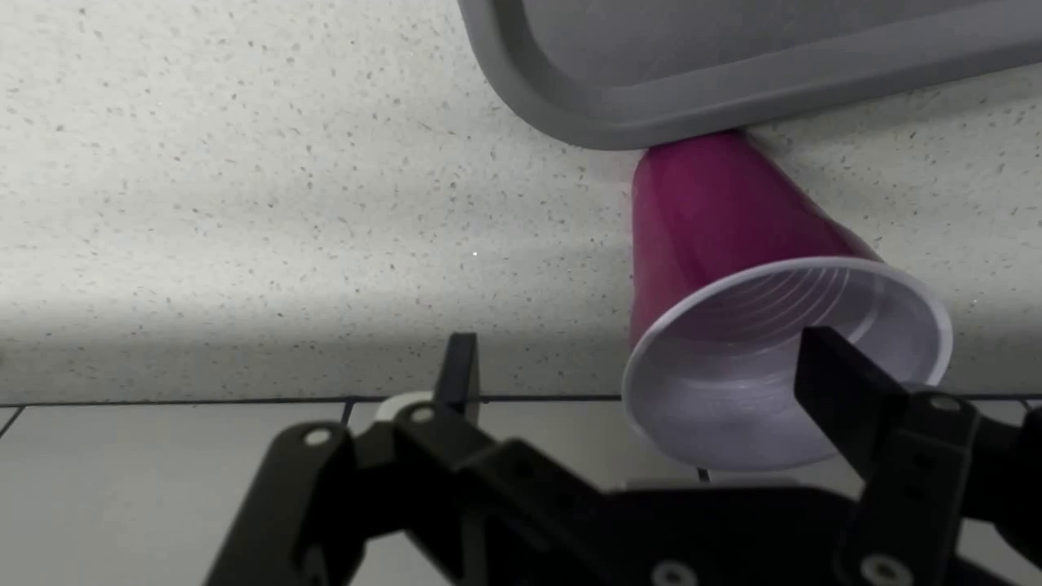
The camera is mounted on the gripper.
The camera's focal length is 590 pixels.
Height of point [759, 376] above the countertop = 9.2 cm.
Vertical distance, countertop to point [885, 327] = 10.0 cm.
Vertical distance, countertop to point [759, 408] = 10.1 cm.
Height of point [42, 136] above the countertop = 0.0 cm.
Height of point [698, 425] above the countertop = 10.8 cm.
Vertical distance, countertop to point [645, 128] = 1.7 cm.
